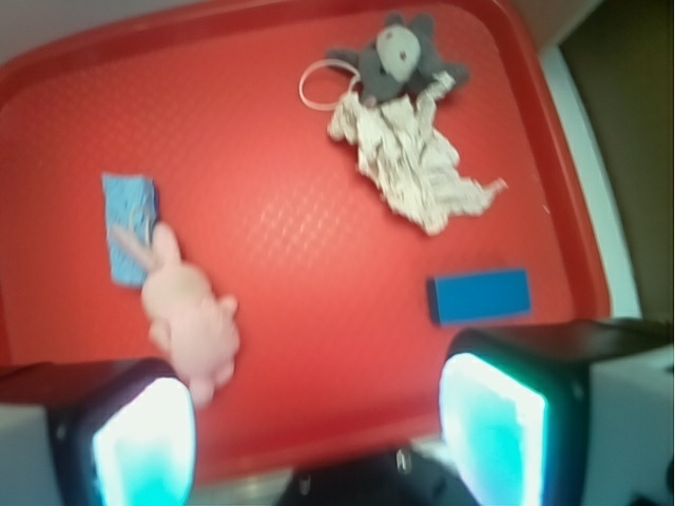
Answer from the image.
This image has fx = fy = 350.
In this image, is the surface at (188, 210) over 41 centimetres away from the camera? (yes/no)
No

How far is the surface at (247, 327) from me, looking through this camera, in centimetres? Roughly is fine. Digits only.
22

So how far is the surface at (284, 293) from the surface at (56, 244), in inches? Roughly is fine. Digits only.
6

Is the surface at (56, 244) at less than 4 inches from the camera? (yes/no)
No

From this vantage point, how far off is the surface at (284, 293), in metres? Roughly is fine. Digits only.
0.22

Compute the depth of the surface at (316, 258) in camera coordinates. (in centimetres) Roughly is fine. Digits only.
22

